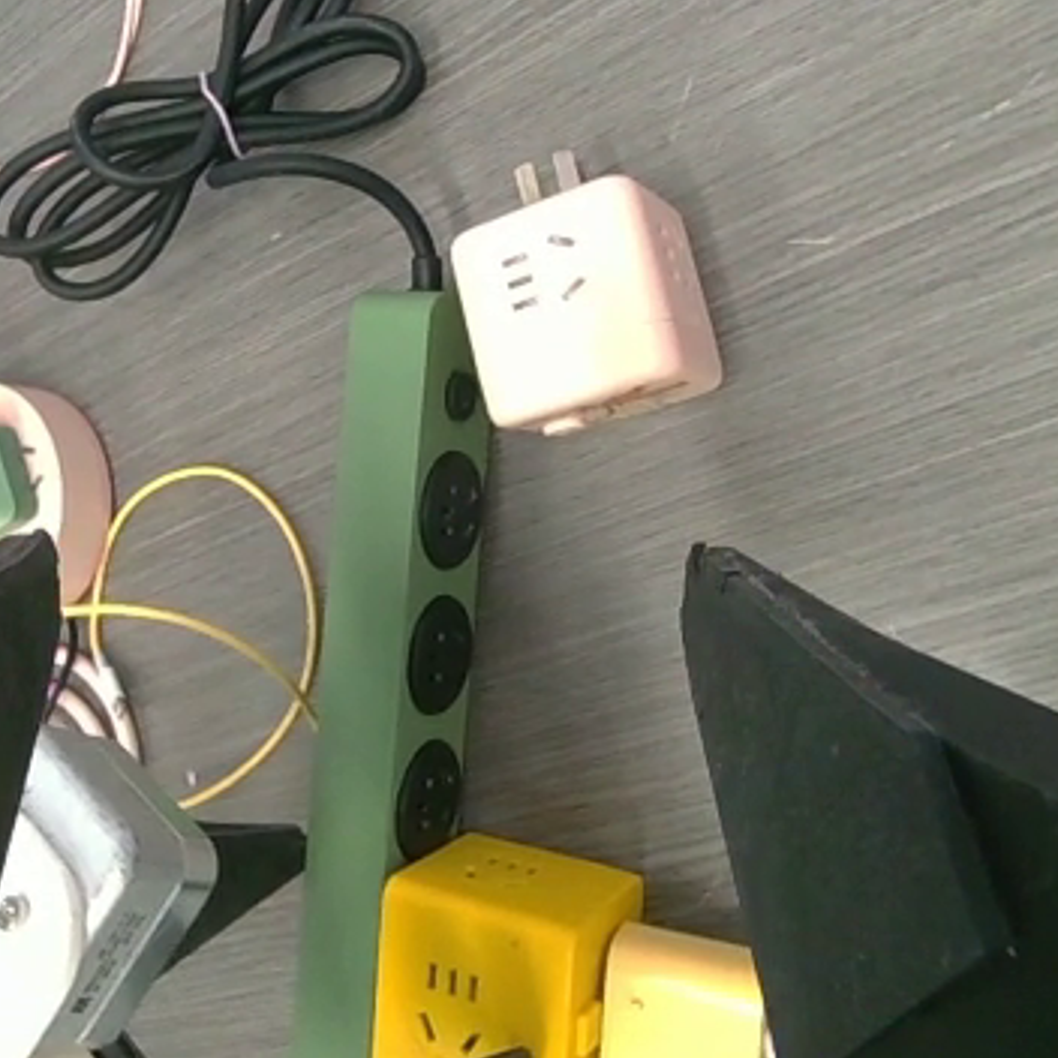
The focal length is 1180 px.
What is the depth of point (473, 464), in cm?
37.8
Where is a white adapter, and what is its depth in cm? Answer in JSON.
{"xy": [590, 323], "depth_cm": 31.3}
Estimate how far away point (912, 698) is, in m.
0.093
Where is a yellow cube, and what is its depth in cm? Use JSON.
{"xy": [494, 936], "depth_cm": 31.8}
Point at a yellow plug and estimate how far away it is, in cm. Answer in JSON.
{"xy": [683, 1050], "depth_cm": 31.0}
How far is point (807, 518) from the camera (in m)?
0.337
